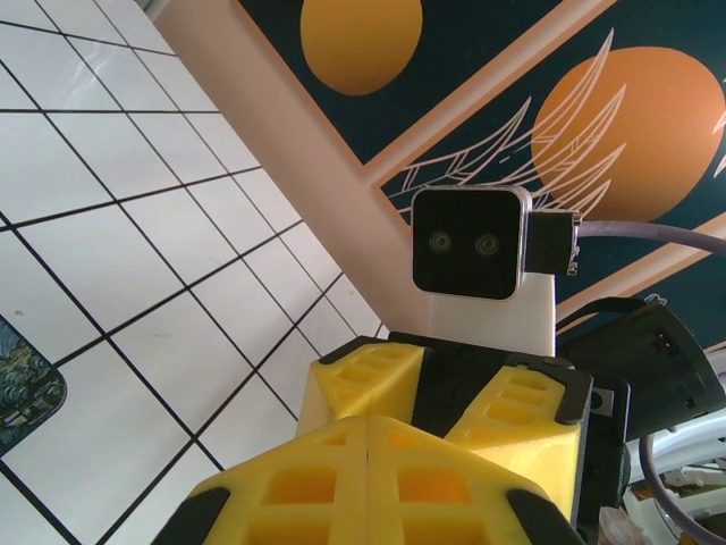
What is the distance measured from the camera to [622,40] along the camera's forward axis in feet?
1.832

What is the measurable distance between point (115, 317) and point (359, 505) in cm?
33.8

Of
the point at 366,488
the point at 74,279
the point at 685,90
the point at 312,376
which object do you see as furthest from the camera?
the point at 685,90

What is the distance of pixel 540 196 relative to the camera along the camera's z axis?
0.643 meters

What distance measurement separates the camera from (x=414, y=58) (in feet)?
2.058

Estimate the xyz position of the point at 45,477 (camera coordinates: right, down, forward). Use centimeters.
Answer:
(-17.8, 11.4, 25.1)

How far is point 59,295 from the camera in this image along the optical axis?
12.39 inches

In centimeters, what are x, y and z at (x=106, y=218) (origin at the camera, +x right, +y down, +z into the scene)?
(-22.0, -4.9, 38.5)

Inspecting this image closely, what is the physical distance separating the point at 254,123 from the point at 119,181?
32.3cm

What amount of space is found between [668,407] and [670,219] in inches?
20.34

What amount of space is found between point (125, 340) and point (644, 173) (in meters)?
0.647

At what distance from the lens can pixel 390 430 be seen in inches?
3.26

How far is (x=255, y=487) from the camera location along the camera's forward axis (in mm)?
64

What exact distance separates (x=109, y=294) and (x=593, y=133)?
60.5cm

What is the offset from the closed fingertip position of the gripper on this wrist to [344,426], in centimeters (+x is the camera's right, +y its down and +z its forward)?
(-0.5, -0.6, -0.9)

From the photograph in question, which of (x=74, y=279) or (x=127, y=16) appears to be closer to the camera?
(x=74, y=279)

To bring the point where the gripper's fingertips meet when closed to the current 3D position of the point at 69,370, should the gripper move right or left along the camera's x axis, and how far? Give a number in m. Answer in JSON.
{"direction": "left", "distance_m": 0.193}

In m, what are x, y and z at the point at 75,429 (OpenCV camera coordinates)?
(-0.177, 0.096, 0.276)

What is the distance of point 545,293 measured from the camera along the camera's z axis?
16.8cm

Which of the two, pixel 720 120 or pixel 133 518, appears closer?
pixel 133 518

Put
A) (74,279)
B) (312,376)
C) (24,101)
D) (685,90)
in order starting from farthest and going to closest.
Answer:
1. (685,90)
2. (24,101)
3. (74,279)
4. (312,376)

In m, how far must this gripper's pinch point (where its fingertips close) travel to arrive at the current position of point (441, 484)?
0.025

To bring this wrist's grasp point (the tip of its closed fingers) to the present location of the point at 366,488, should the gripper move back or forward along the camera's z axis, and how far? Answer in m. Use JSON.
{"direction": "back", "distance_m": 0.030}

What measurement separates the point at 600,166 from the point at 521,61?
17.8 cm

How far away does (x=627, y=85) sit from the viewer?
0.572 meters

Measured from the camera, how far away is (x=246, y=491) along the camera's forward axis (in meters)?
0.063

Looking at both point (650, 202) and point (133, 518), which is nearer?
point (133, 518)
